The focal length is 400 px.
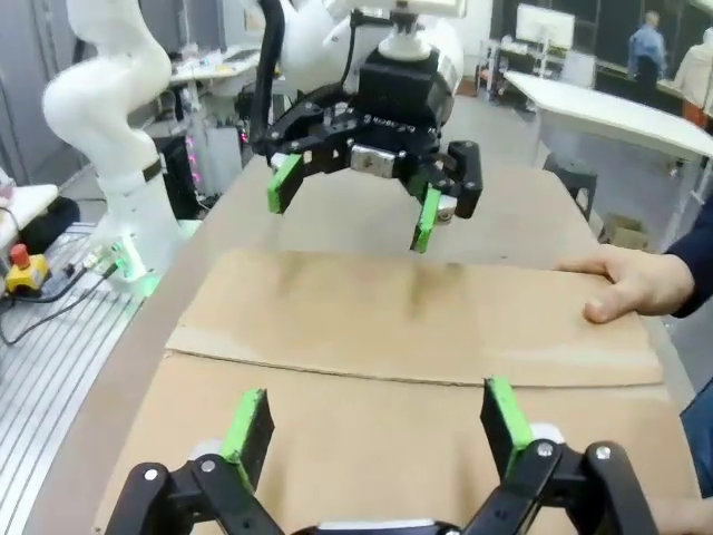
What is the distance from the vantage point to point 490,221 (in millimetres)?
572

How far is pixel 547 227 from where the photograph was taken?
564 mm

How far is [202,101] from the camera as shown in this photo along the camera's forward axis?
2.053 meters

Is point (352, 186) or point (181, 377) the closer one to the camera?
point (181, 377)

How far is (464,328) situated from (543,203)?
1.533 ft

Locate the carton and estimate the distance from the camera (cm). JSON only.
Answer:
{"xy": [412, 323], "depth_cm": 26.4}

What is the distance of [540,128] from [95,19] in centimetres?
144.1

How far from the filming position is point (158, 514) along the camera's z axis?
0.266ft

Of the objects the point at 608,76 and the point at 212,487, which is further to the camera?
the point at 608,76

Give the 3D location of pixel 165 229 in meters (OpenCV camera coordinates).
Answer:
(-0.338, -0.085, 0.652)

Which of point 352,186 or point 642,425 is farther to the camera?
point 352,186

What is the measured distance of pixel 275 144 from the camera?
264mm

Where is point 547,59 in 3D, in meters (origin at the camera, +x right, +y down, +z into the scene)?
(2.214, -2.532, 3.834)

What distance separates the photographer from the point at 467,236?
0.537 m

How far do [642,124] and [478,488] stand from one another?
1664 millimetres

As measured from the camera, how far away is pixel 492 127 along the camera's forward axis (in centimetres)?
352.3

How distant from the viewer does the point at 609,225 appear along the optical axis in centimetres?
187.7

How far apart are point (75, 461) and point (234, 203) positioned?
1.444ft
